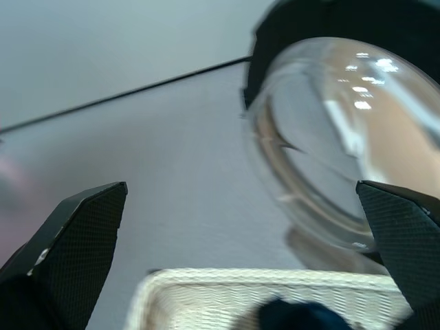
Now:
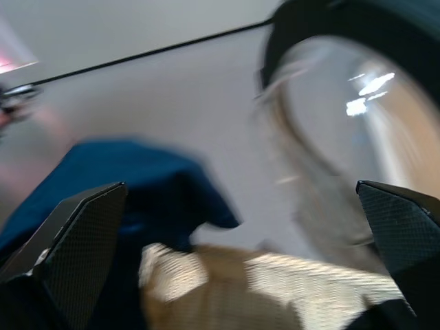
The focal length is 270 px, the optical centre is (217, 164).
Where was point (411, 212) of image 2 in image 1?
on the gripper
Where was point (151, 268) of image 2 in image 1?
[147, 305]
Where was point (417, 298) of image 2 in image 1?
on the gripper
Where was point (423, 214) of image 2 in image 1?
on the gripper
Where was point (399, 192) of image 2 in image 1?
on the gripper
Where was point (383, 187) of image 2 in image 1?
on the gripper
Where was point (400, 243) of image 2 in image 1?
on the gripper
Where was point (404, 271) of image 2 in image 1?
on the gripper
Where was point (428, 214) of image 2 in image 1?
on the gripper
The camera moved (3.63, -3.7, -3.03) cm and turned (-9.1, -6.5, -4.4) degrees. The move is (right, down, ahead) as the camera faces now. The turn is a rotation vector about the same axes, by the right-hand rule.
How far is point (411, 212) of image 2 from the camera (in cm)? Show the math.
Match in image 1: it moves with the camera, so can't triangulate
Estimated depth ~ 7.6 cm
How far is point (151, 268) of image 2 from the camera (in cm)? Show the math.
Match in image 1: (147, 305)
Lens distortion: small
With the camera's turn undone = (147, 305) rotated by (9.1, 6.5, 4.4) degrees = (174, 248)
Disparity in x = 174 - 151 = 23 px
Pixels from centre = 174 - 217 = -43 px
Depth = (focal length * move right - pixels from centre * move ahead) / disparity = (270 * 3.63 - (-43) * (-3.03)) / 23 = (980.1 - 130.29) / 23 = 849.81 / 23 = 36.9 cm
